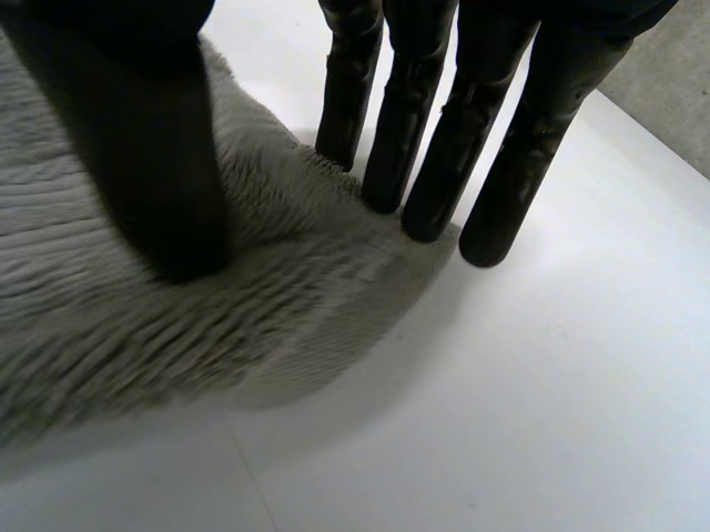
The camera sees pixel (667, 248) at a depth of 0.28 m.
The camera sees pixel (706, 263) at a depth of 0.29 m.
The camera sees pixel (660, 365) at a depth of 0.21 m.
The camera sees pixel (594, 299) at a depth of 0.22 m.
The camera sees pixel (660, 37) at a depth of 0.46 m.
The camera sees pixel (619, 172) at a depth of 0.34 m.
